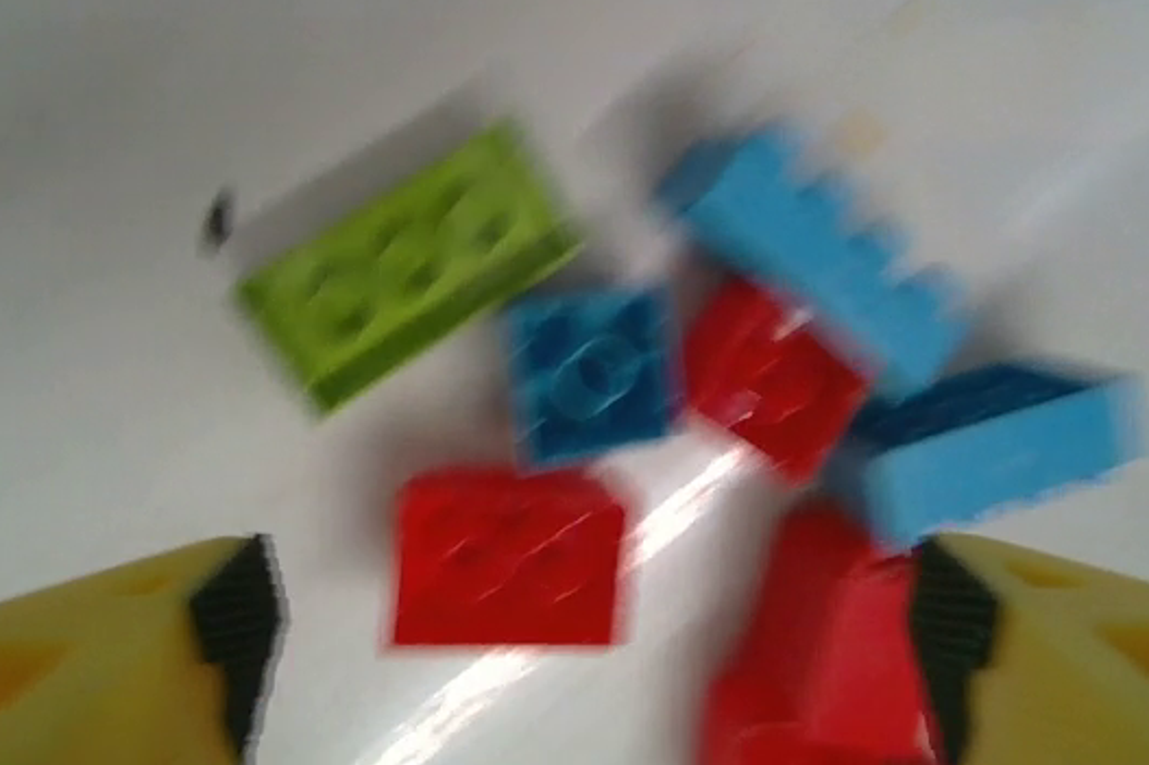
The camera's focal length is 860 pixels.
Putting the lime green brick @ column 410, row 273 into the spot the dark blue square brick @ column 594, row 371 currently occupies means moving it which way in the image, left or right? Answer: Right.
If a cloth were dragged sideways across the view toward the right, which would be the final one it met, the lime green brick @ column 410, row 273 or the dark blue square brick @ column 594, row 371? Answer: The dark blue square brick.
